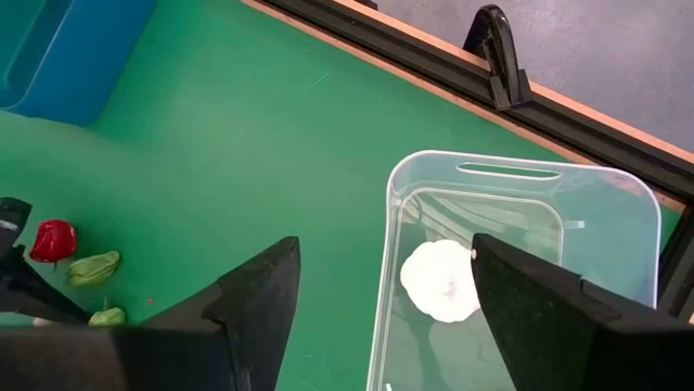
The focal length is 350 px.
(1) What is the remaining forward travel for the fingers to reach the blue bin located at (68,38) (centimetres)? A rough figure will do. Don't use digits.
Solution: Nineteen centimetres.
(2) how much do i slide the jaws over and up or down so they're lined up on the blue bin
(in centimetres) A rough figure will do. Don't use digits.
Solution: Left by twenty-two centimetres and up by seven centimetres.
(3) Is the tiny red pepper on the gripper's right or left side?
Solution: Left.
